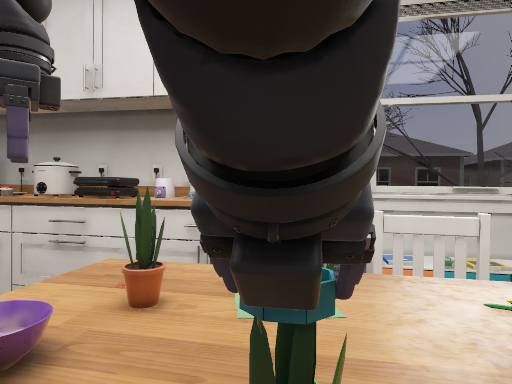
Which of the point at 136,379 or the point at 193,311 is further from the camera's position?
the point at 193,311

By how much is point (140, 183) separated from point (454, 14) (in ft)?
7.075

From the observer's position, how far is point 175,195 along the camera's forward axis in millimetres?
2212

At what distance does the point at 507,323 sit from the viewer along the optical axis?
59.7 centimetres

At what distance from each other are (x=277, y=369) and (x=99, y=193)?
1927mm

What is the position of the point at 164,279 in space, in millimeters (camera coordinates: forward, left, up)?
(852, 233, -223)

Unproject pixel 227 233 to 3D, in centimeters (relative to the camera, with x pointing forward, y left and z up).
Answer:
(13.6, 1.2, -1.7)

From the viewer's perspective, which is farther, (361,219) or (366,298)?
(366,298)

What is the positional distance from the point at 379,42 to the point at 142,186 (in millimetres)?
2317

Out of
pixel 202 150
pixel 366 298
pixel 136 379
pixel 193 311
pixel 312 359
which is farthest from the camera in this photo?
pixel 366 298

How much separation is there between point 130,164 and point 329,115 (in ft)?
7.801

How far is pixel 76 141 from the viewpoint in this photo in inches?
93.12

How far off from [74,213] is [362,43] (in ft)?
6.656

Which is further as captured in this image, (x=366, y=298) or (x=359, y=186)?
(x=366, y=298)

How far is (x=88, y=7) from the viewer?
1986 millimetres

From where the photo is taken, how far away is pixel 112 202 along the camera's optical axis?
1761 millimetres

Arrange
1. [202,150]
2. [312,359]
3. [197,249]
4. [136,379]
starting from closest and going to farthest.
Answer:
[202,150], [312,359], [136,379], [197,249]

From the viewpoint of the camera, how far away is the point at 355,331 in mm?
557

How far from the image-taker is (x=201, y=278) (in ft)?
2.838

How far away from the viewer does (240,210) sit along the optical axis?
3.88 inches

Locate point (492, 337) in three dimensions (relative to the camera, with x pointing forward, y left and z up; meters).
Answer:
(0.540, -0.382, -0.235)

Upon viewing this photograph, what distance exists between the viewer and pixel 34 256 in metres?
1.890

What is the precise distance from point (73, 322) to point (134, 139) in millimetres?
1868
